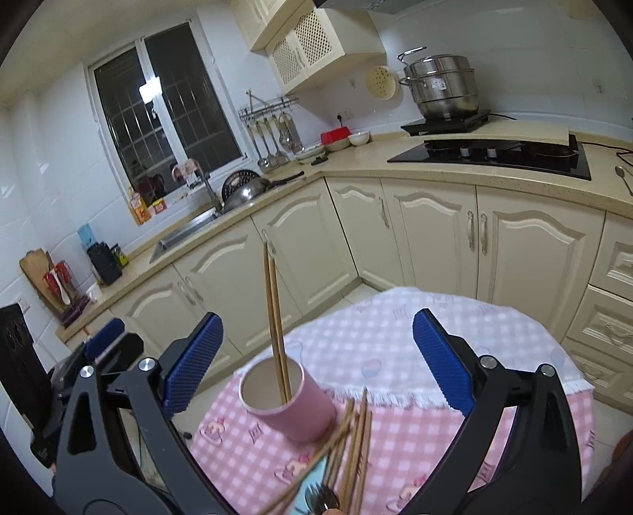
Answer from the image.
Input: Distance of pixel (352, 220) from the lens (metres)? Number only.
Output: 1.26
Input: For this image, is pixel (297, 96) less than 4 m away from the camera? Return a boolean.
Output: true
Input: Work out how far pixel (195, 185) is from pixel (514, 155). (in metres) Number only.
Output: 1.62
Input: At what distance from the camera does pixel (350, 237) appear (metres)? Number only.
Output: 1.38
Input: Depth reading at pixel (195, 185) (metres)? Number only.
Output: 1.37
